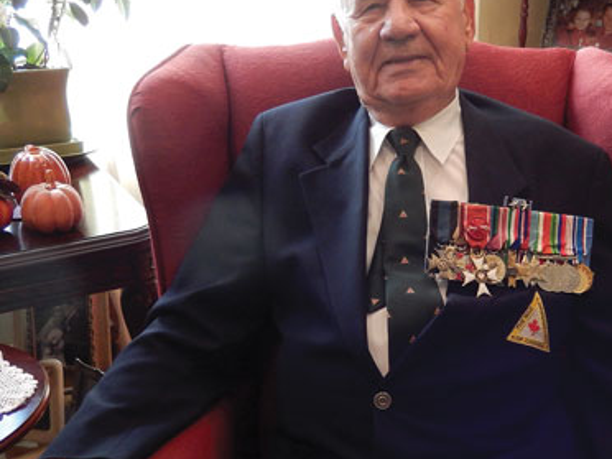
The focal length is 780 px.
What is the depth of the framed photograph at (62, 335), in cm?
206.1
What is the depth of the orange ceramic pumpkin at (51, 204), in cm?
138.4
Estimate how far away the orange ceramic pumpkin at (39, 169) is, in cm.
147.9
